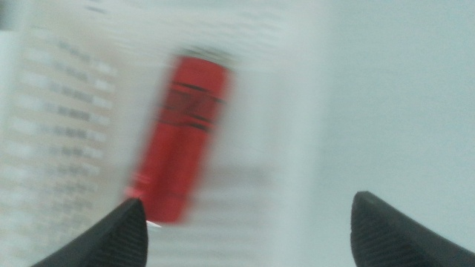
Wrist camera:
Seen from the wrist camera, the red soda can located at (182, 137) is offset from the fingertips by 1.9 in to the left.
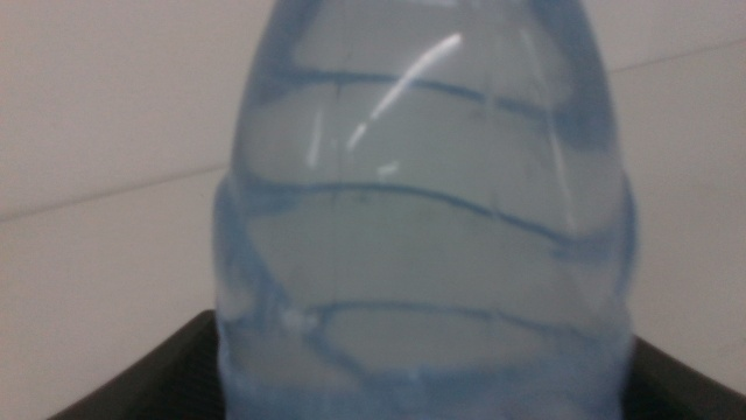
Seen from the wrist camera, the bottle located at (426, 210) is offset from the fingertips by 0.9 in to the right.
